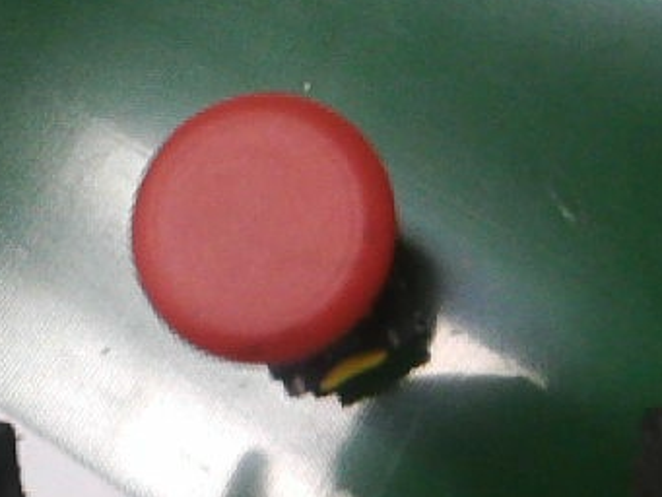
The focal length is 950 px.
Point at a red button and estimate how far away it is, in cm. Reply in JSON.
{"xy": [264, 218], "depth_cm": 12.4}
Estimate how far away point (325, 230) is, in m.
0.12
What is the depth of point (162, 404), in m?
0.20
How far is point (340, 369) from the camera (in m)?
0.17
